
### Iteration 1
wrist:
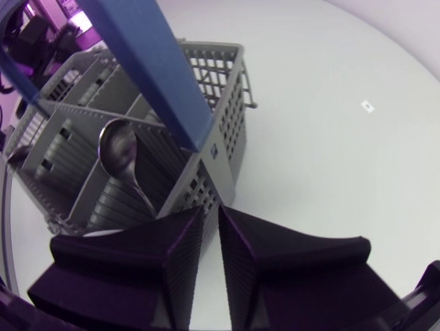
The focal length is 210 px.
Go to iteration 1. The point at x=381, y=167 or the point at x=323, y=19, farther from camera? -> The point at x=323, y=19.
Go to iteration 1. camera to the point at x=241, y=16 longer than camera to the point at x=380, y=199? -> Yes.

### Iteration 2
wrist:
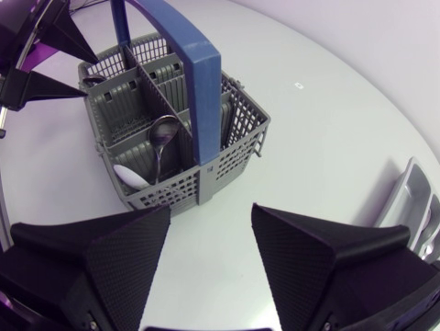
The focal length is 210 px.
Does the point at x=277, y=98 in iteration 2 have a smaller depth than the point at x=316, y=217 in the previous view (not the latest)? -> No.
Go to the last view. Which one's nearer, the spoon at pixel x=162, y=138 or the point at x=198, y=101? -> The point at x=198, y=101.
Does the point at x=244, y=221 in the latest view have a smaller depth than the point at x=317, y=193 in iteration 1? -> No.
